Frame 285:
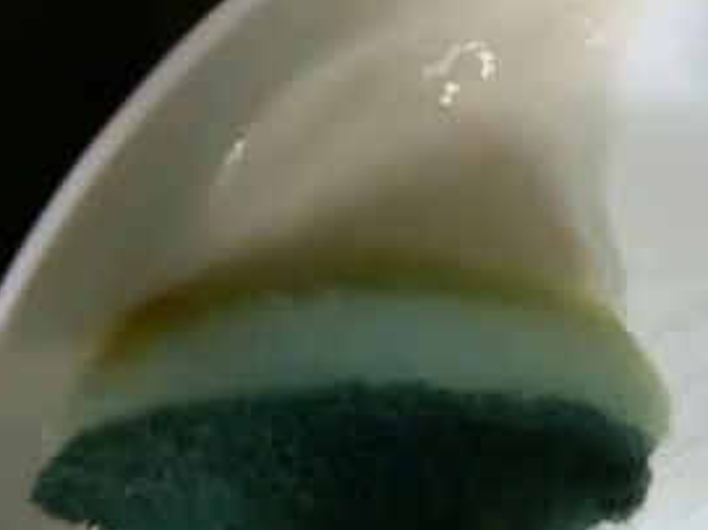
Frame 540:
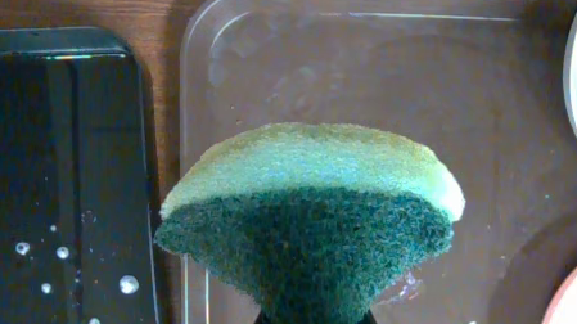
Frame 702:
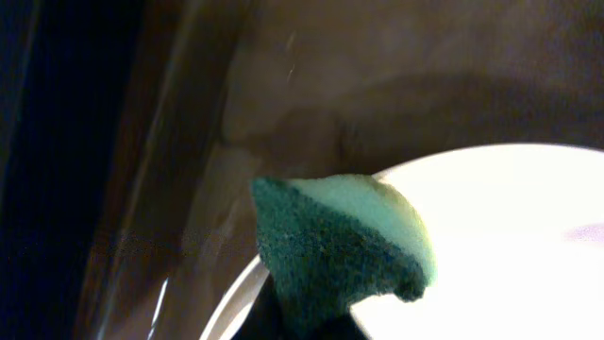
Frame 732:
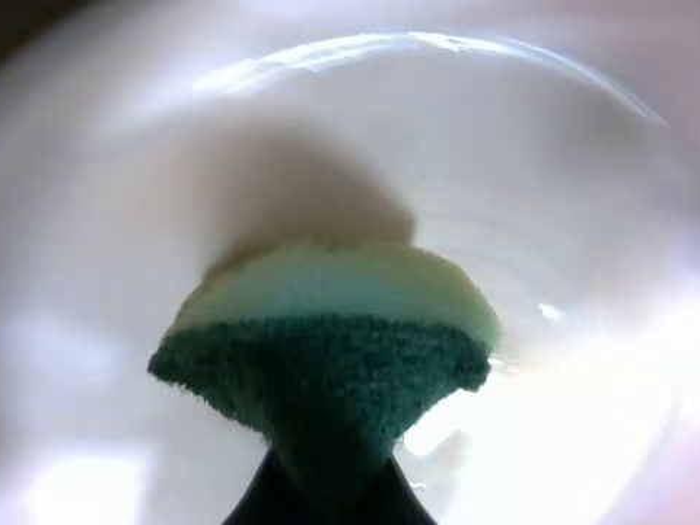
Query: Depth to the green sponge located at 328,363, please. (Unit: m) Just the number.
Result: 0.069
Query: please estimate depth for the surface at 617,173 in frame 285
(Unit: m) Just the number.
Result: 0.082
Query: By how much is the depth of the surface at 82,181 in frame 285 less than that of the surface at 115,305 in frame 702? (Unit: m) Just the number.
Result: 0.020
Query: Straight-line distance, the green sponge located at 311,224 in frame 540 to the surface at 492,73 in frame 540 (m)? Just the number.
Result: 0.236
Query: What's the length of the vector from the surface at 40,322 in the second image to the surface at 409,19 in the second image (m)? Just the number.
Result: 0.299
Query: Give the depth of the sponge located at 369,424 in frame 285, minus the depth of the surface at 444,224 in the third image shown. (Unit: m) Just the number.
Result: -0.024
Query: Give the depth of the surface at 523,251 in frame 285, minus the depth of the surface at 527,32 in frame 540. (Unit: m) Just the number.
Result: -0.171
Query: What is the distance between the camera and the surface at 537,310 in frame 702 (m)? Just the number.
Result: 0.100
